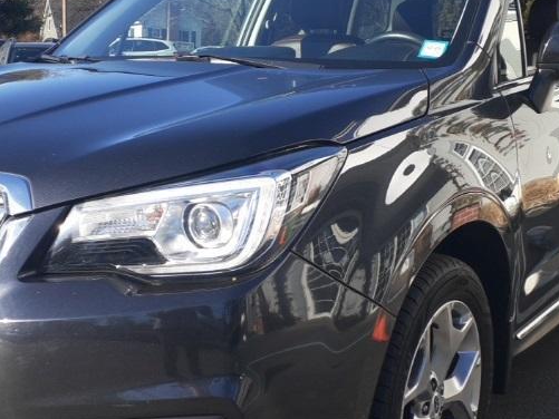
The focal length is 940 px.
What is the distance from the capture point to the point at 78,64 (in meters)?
3.27

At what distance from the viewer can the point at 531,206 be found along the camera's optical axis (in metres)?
3.08

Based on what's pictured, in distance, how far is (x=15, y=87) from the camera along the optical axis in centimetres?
273

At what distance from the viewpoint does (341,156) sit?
2.17 metres

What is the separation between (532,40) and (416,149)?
1.34m

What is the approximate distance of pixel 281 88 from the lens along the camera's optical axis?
8.21 ft

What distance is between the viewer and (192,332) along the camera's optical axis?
1.91 metres

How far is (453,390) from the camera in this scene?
2.72m

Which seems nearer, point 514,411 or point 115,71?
point 115,71

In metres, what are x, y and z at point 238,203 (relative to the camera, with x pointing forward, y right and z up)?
(2.01, -0.09, 0.01)

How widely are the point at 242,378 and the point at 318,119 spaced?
2.15 ft

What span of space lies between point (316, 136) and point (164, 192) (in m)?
0.39

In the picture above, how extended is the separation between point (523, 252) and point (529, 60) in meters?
0.73

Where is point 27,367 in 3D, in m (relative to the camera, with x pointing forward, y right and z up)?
(1.93, -0.52, -0.33)

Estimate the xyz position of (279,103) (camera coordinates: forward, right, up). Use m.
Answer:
(2.32, 0.00, 0.26)

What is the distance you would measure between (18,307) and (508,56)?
188cm

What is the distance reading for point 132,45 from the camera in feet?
11.7

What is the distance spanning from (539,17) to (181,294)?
232cm

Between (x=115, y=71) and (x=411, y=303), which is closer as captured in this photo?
(x=411, y=303)

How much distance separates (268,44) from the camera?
3.24 m

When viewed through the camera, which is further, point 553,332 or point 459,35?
point 553,332

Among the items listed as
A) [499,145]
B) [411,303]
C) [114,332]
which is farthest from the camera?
[499,145]

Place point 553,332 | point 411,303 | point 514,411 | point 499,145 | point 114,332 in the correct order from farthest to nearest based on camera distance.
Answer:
point 553,332
point 514,411
point 499,145
point 411,303
point 114,332
